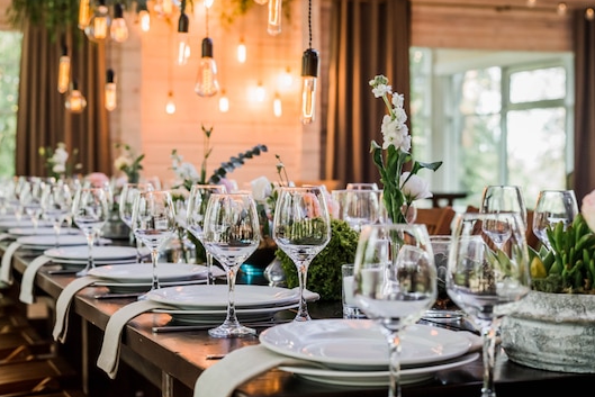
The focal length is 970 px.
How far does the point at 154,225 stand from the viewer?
215cm

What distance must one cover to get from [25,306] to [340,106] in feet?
15.6

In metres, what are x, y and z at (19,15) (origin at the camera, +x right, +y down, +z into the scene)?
(-2.15, -1.42, 7.53)

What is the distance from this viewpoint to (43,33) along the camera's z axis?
8.78 metres

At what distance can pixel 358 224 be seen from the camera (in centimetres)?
221

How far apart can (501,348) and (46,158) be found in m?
7.59

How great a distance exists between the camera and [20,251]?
351cm

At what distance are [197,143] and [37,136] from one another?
145cm

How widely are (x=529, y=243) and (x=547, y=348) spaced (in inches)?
86.7

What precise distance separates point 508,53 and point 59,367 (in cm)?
826

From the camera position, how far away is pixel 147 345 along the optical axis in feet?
5.46

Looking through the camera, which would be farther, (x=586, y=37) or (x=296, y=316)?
(x=586, y=37)

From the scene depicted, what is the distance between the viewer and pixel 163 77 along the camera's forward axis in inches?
349

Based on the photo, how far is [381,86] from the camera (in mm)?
1967

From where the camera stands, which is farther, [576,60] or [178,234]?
[576,60]

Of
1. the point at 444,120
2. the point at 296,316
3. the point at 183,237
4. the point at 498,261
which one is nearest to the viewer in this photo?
the point at 498,261

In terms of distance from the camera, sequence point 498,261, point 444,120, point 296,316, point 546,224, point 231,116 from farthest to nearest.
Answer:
point 444,120 > point 231,116 > point 546,224 > point 296,316 > point 498,261

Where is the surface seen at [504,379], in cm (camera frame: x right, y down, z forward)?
(29, 26, 138)

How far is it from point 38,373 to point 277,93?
20.5 ft

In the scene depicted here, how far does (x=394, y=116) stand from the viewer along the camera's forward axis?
76.8 inches

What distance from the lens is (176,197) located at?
9.97 ft

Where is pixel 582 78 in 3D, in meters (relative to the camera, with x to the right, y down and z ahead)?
(2.87, -1.21, 9.78)

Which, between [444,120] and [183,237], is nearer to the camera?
[183,237]
